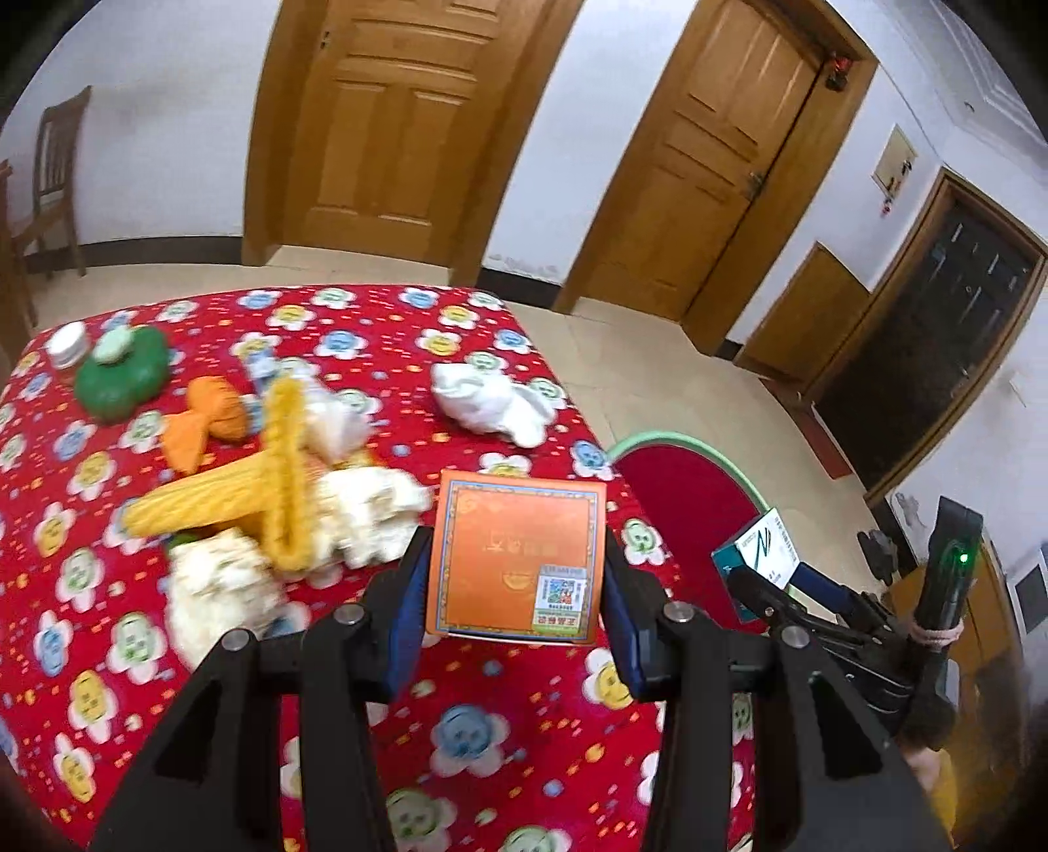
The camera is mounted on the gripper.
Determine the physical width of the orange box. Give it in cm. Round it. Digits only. 4
